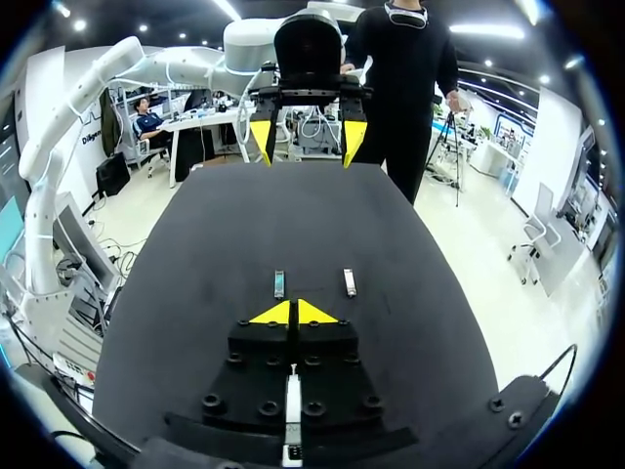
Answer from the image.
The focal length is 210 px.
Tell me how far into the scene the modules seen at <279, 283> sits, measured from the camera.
Around 321 millimeters.
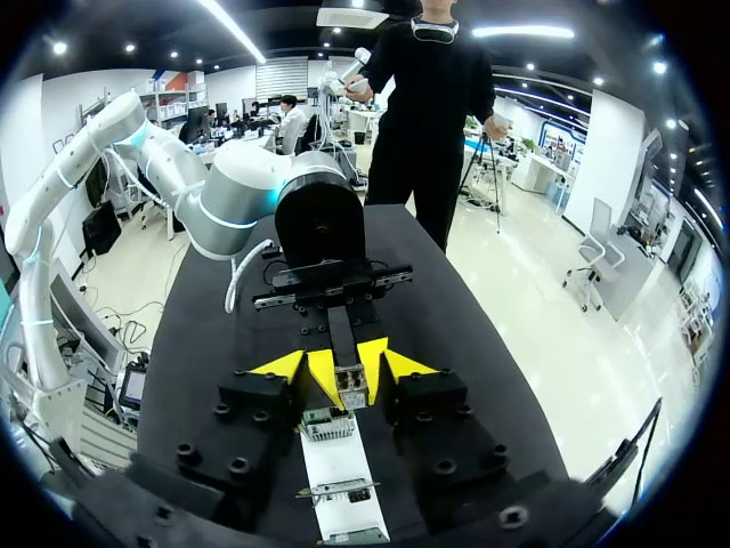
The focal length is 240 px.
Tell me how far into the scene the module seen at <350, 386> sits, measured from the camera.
Around 107 millimeters.
